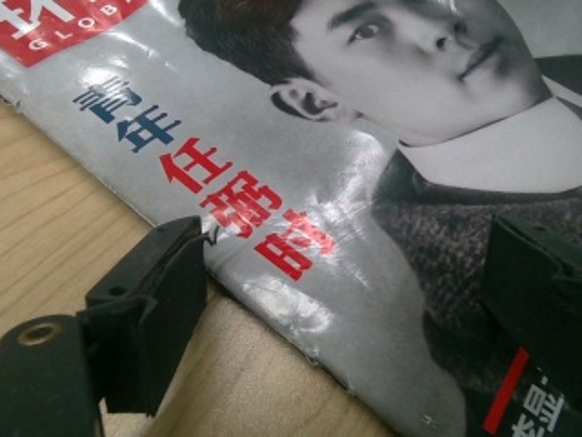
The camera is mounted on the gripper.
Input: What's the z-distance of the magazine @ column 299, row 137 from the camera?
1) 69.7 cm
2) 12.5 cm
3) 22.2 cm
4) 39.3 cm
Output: 2
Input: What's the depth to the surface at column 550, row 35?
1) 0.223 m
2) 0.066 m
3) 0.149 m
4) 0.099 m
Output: 3
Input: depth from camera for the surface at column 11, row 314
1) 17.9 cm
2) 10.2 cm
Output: 2
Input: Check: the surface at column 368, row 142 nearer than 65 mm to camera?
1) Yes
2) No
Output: 2
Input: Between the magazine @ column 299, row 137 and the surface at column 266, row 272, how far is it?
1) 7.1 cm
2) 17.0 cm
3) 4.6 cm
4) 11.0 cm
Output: 3
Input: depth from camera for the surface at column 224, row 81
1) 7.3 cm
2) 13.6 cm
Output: 2
